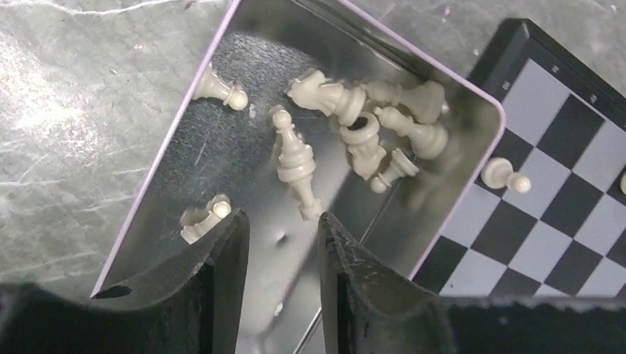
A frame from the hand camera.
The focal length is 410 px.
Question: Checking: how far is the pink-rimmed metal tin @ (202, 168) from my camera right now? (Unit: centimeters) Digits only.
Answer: 18.4

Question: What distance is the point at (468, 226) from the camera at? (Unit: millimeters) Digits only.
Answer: 219

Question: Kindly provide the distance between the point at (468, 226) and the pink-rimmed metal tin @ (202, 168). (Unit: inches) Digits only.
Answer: 5.5

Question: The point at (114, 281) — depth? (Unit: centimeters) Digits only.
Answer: 19.0

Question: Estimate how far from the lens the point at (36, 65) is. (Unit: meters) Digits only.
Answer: 0.155

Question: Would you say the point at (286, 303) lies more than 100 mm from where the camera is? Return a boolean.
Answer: true

